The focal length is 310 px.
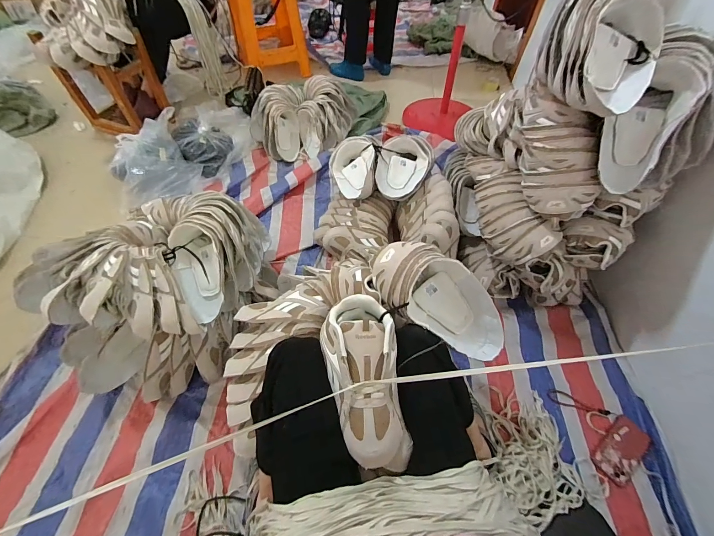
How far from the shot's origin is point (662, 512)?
66.5 cm

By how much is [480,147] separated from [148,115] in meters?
1.41

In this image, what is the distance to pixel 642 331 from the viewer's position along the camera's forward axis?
2.695ft

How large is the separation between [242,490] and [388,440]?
1.465 feet

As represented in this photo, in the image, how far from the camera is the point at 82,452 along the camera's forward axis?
71.3 centimetres

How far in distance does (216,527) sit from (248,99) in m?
1.58

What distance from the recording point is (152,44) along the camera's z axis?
4.134ft

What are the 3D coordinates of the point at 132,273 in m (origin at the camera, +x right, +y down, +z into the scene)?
(-0.503, 0.013, 0.688)

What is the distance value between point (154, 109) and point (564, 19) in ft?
5.14

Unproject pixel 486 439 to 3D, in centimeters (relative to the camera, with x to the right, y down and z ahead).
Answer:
(28.7, 37.9, 68.0)

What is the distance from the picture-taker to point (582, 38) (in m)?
0.58

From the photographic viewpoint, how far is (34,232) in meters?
1.07

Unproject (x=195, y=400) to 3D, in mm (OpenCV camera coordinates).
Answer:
(-410, 337, 778)

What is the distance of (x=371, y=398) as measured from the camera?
0.47 m

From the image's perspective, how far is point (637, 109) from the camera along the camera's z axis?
2.113 feet

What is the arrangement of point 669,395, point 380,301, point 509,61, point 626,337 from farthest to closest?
point 509,61 > point 626,337 > point 669,395 > point 380,301

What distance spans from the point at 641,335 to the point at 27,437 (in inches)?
60.97

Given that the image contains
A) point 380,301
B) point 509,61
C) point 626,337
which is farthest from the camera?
point 509,61

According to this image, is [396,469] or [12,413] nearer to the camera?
[396,469]

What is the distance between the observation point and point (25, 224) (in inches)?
42.64

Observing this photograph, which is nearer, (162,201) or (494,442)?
(494,442)

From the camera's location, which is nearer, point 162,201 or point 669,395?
point 669,395

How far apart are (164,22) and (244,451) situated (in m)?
1.62
